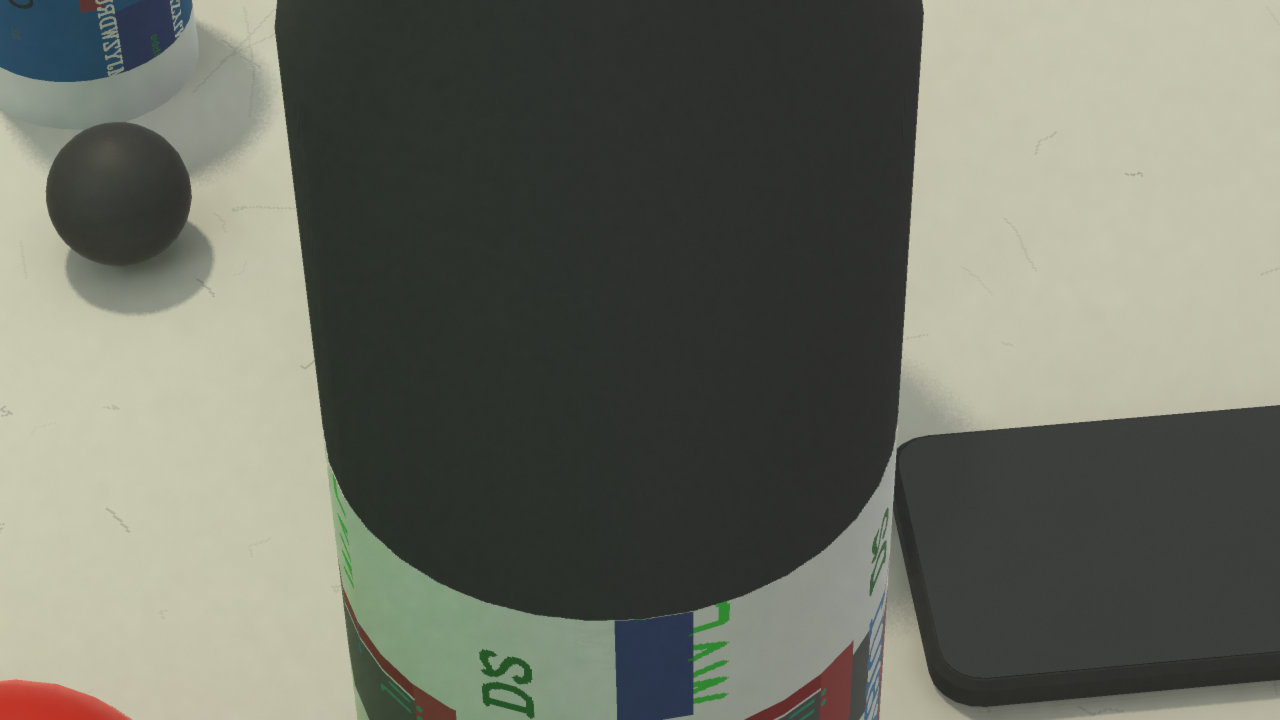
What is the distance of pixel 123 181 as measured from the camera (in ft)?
2.334

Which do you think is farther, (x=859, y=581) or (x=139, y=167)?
(x=139, y=167)

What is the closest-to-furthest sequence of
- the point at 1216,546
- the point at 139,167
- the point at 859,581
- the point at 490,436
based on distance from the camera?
the point at 490,436, the point at 859,581, the point at 1216,546, the point at 139,167

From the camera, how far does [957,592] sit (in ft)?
2.132

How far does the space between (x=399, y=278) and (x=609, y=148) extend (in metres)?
0.039

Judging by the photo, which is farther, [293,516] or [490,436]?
[293,516]

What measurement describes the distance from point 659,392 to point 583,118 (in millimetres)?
45

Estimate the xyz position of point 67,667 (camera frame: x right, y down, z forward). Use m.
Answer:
(-0.117, 0.063, 0.649)

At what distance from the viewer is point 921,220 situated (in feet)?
2.435

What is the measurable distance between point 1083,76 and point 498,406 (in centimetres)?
38.3

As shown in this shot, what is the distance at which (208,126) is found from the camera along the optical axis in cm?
77.0

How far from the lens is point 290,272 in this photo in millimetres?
732

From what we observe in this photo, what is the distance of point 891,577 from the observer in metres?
0.664

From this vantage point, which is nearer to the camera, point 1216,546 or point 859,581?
point 859,581

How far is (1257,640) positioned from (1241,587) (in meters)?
0.014

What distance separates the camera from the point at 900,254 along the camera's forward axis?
444 millimetres

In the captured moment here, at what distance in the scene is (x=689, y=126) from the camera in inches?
15.62

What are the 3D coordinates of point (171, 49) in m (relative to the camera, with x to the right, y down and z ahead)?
(-0.114, -0.075, 0.769)

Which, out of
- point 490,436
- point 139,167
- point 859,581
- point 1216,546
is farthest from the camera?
point 139,167

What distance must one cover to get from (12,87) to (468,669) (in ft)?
1.119

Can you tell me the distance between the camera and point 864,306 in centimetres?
43.5

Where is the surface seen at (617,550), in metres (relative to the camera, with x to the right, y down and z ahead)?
(-0.003, 0.027, 0.443)

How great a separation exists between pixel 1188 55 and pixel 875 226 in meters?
0.376
